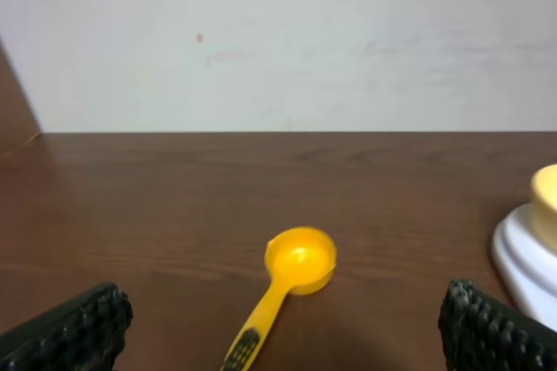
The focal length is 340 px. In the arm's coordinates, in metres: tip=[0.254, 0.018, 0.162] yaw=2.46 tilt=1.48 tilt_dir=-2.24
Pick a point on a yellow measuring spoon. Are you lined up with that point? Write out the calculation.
Yellow measuring spoon: pixel (299, 258)
Spot straight below the gripper: below the image
Offset right in the image ≈ 0.007 m
Offset up in the image ≈ 0.185 m
Image right, in the arm's axes = (cos(yaw), sin(yaw)) = (cos(2.46), sin(2.46)) = (-0.777, 0.630)
Image up, in the arm's axes = (-sin(yaw), cos(yaw)) = (-0.630, -0.777)
Move = offset right × image right + offset up × image up = 0.007 × (-0.777, 0.630) + 0.185 × (-0.630, -0.777) = (-0.122, -0.139) m
Goal = tip + move = (0.254, 0.018) + (-0.122, -0.139) = (0.132, -0.121) m
Length of the move = √((-0.122)² + (-0.139)²) = 0.185 m
Lined up (within 0.02 m)? 0.185 ≥ 0.02, so no
